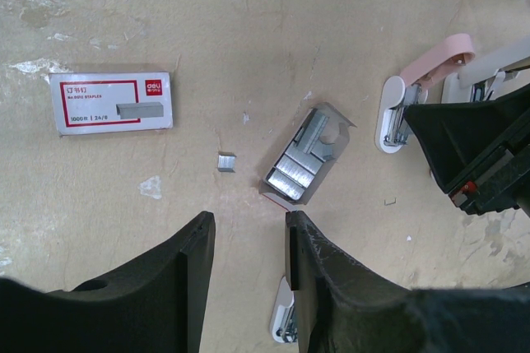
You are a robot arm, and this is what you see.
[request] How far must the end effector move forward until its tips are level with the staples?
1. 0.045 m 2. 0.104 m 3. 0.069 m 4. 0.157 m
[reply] 2.
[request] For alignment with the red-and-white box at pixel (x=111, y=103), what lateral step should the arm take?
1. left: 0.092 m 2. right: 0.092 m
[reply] 1.
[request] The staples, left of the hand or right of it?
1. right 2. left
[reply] 1.
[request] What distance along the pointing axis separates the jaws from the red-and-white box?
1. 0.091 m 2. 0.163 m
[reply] 1.
